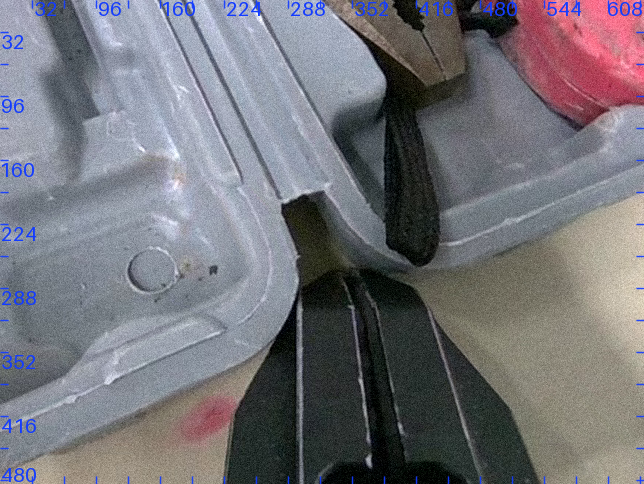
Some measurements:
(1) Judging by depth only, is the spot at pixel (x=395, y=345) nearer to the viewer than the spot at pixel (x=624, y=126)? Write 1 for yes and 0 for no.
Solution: 1
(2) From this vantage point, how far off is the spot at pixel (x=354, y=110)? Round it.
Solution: Approximately 10 cm.
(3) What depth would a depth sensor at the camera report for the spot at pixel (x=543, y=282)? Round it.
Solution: Approximately 11 cm.
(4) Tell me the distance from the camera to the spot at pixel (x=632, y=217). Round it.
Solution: Approximately 12 cm.
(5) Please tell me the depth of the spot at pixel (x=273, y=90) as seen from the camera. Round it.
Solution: Approximately 9 cm.
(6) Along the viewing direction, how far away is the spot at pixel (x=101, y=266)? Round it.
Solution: Approximately 9 cm.
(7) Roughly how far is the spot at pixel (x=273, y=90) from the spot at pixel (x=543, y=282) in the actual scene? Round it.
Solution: Approximately 6 cm.
